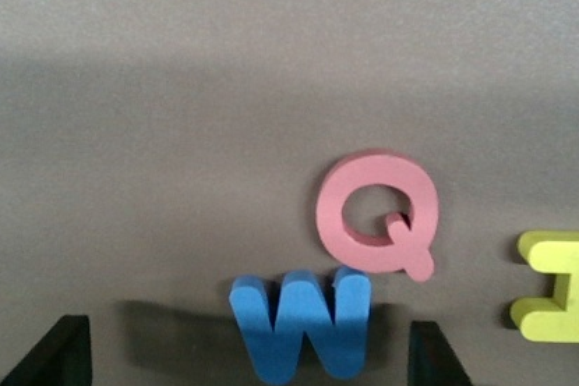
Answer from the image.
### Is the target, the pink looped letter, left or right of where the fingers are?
Right

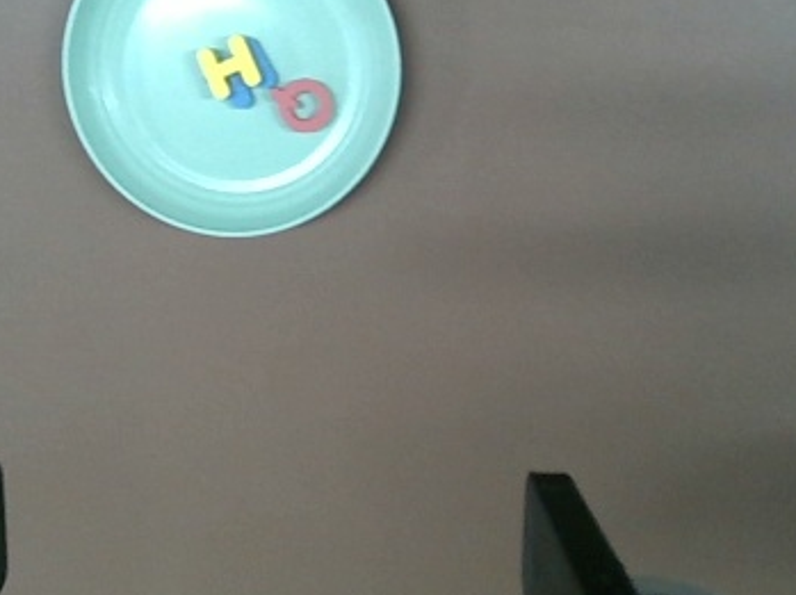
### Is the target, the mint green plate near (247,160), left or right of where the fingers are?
Left

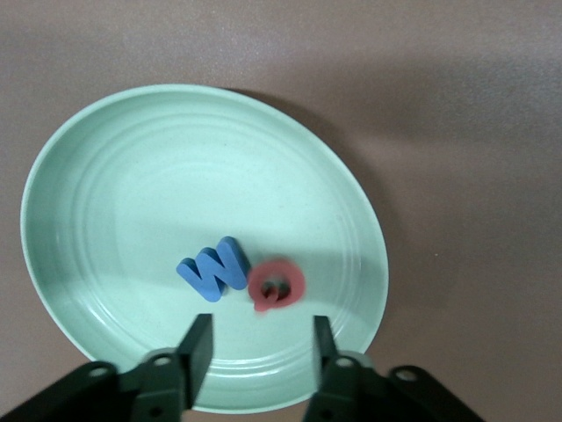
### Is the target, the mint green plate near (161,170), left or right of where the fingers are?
Left

